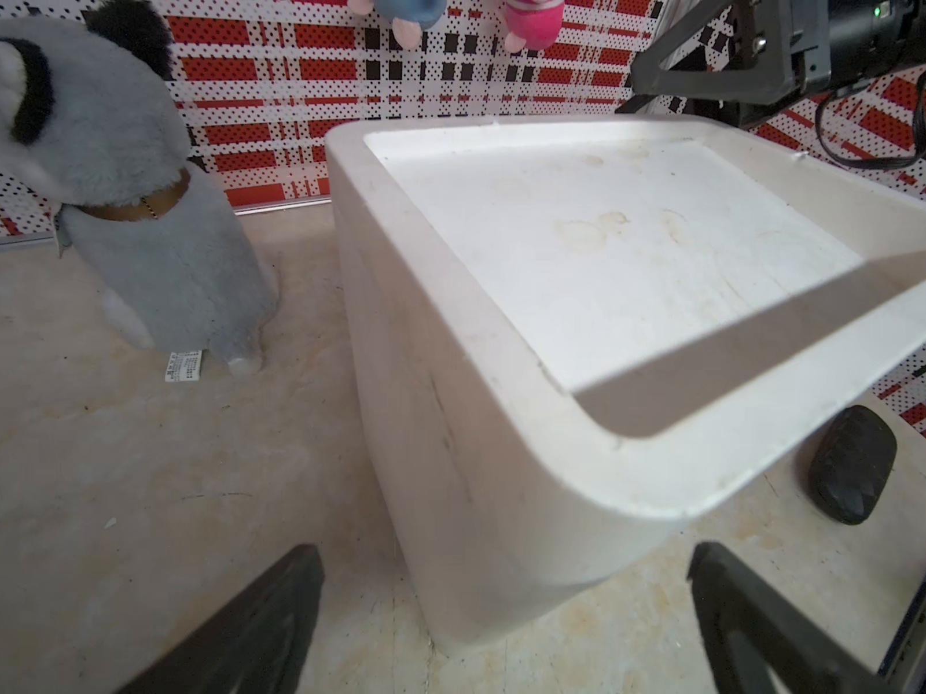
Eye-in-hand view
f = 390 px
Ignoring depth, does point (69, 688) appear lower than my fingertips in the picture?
yes

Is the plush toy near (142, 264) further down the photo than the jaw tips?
no

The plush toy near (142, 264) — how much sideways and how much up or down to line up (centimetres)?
28.2 left, then 0.3 up

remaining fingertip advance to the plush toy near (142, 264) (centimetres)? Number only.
23.4

